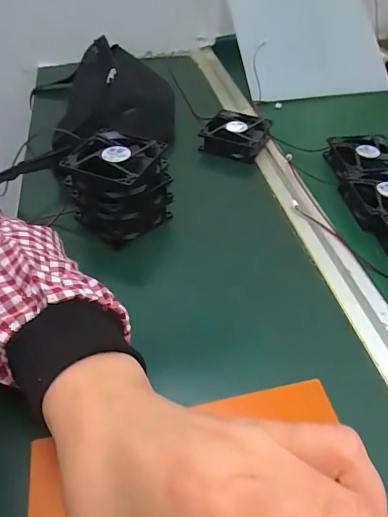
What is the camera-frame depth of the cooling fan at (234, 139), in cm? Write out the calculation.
Opposite edges: (200, 129), (265, 145)
Physical size across the view ~ 9.1 cm
Size in the image = sqrt((265 - 200)**2 + (145 - 129)**2) = 67 px
Focal length ~ 390 px
Distance = focal length * physical size / size in the image = 390 * 9.1 / 67 = 53.0 cm
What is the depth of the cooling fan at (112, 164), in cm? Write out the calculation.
Opposite edges: (59, 162), (165, 168)
Physical size across the view ~ 10.7 cm
Size in the image = sqrt((165 - 59)**2 + (168 - 162)**2) = 106 px
Distance = focal length * physical size / size in the image = 390 * 10.7 / 106 = 39.4 cm
